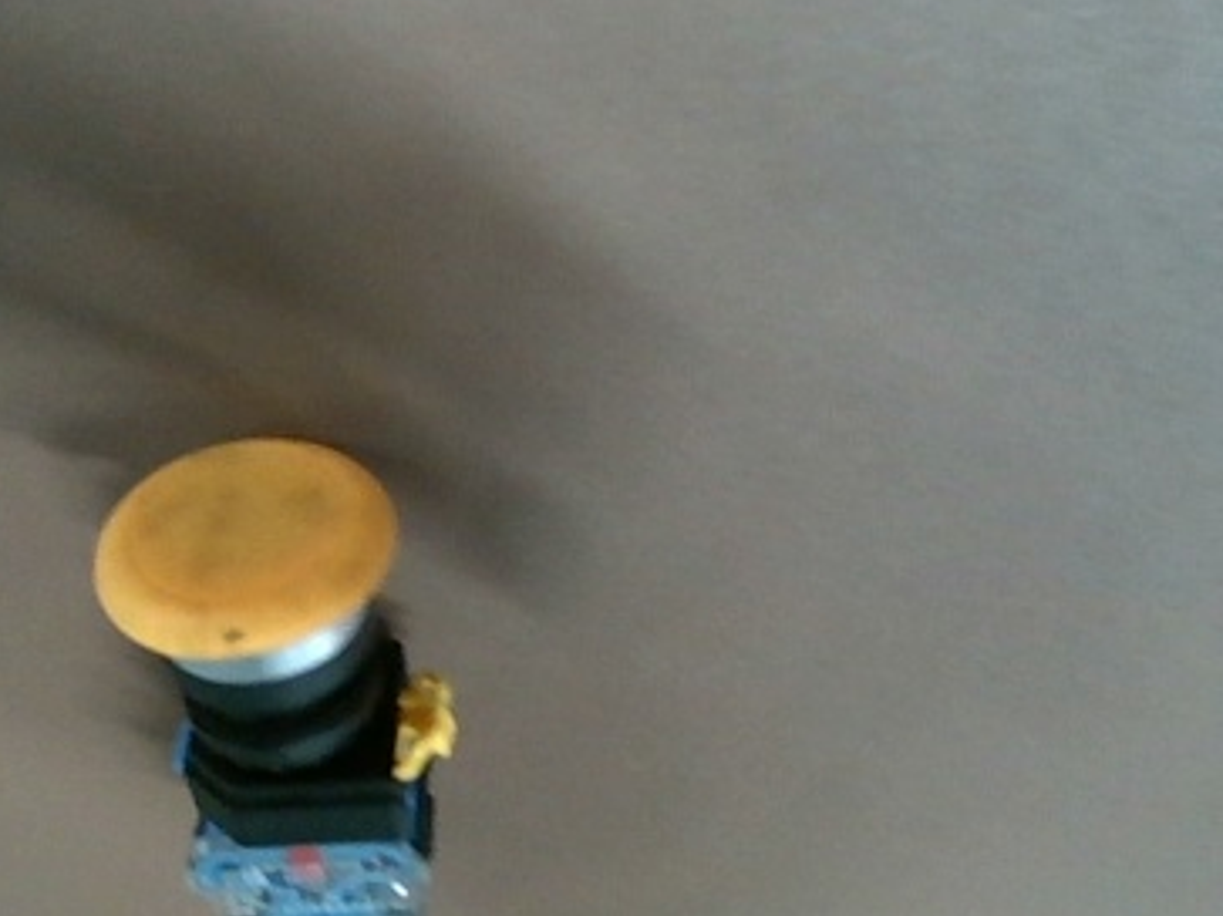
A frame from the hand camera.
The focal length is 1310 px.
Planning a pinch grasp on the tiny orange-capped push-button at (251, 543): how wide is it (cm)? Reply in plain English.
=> A gripper closing on the tiny orange-capped push-button at (251, 543) needs an opening of about 3.9 centimetres.
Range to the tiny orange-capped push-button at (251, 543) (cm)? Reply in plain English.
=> Measured from the camera, the tiny orange-capped push-button at (251, 543) is 16.6 centimetres away.
